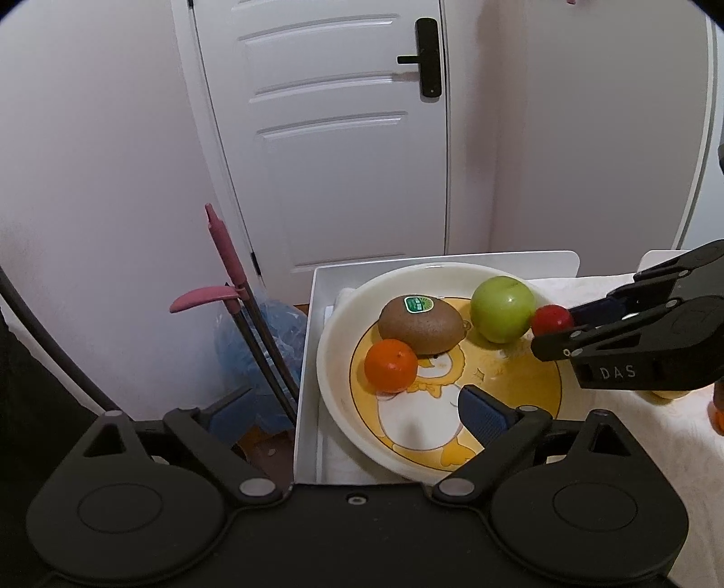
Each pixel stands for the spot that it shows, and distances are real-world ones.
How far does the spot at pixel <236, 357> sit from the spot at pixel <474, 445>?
71.8 centimeters

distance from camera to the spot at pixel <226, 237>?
37.5 centimeters

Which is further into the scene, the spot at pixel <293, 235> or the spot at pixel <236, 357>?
the spot at pixel <293, 235>

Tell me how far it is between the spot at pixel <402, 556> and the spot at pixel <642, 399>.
27.6 centimeters

